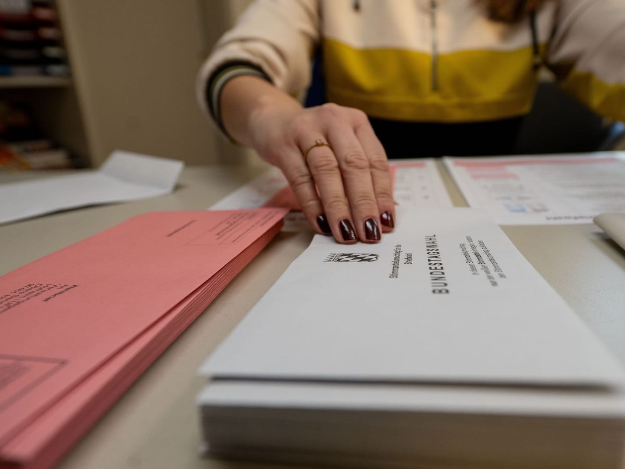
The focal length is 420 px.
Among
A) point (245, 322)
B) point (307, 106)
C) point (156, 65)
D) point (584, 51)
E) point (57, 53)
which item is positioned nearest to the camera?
point (245, 322)

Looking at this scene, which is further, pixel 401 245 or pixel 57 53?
pixel 57 53

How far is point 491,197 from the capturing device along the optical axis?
52 cm

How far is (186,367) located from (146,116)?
6.39 feet

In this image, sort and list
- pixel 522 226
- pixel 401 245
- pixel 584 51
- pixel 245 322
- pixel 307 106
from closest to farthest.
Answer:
pixel 245 322, pixel 401 245, pixel 522 226, pixel 584 51, pixel 307 106

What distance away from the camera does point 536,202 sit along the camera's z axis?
1.63 feet

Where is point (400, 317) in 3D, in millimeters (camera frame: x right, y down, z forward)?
(46, 43, 213)

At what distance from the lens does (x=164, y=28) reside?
6.23ft

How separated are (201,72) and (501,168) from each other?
1.82ft

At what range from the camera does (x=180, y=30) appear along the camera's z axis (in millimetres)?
1919

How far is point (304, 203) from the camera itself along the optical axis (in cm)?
43

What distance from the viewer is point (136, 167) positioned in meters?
0.73

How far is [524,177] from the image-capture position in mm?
606

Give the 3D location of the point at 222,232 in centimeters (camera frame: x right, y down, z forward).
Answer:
(-8, 0, 40)

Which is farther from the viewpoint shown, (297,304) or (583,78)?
(583,78)

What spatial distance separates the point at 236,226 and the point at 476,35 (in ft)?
2.47

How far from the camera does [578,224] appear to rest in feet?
1.38

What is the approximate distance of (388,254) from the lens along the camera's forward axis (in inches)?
12.8

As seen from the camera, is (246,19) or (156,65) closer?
(246,19)

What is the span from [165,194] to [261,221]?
28cm

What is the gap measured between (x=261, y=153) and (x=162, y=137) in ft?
5.35

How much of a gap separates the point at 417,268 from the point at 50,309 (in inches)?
9.1

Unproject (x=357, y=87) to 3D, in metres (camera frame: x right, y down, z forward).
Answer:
(0.10, -0.32, 0.92)
